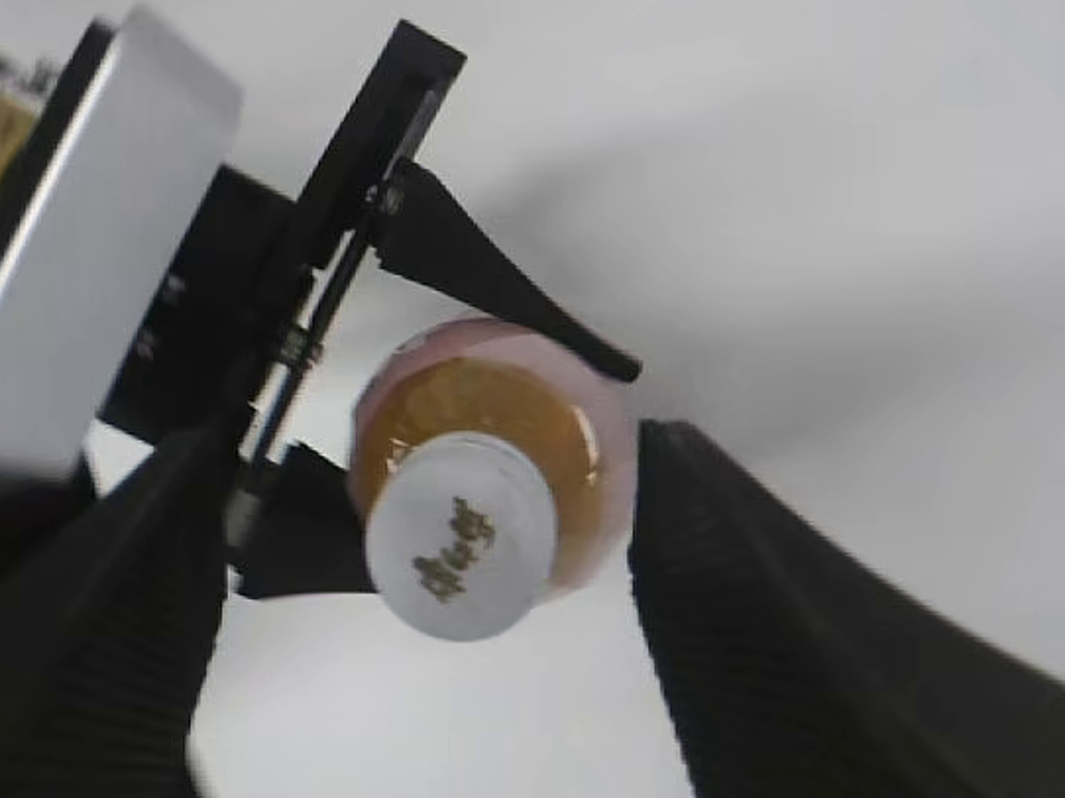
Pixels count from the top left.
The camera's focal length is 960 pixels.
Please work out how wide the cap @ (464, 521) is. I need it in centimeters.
2.9

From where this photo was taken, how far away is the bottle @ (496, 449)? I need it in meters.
0.156

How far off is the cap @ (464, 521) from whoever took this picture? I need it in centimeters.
14.5

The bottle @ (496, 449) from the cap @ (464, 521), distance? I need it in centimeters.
1.5

